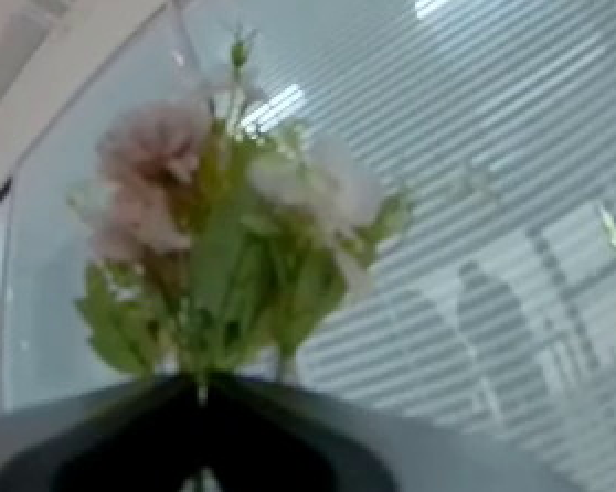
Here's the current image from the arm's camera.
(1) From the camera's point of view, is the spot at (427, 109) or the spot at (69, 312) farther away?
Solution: The spot at (69, 312)
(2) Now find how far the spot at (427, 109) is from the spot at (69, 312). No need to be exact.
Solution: 954 mm
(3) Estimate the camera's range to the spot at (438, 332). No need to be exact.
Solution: 446 mm
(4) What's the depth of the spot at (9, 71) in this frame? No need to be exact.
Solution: 1466 mm
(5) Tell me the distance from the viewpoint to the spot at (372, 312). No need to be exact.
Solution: 484 mm
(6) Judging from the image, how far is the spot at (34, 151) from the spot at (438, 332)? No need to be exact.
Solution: 1603 mm
